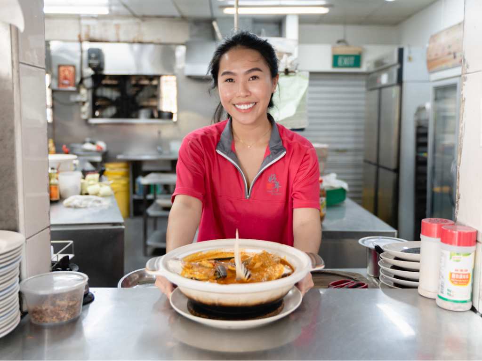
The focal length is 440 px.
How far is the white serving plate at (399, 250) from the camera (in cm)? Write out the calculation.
Endpoints: (382, 248), (420, 250)
True size ≈ 13.6 cm
Size in pixels = √((420 - 382)² + (250 - 248)²) = 38 px
Depth = focal length · true size / size in pixels = 440 · 13.6 / 38 = 157.5 cm
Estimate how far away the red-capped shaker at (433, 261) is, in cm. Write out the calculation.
Endpoints: (438, 218), (420, 295)
True size ≈ 22.6 cm
Size in pixels = √((438 - 420)² + (295 - 218)²) = 79 px
Depth = focal length · true size / size in pixels = 440 · 22.6 / 79 = 125.9 cm
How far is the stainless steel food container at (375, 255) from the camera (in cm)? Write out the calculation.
Endpoints: (358, 240), (405, 240)
True size ≈ 21.3 cm
Size in pixels = 405 - 358 = 47 px
Depth = focal length · true size / size in pixels = 440 · 21.3 / 47 = 199.4 cm
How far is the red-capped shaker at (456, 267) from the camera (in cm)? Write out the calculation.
Endpoints: (459, 224), (453, 311)
True size ≈ 22.9 cm
Size in pixels = √((459 - 453)² + (311 - 224)²) = 87 px
Depth = focal length · true size / size in pixels = 440 · 22.9 / 87 = 115.8 cm
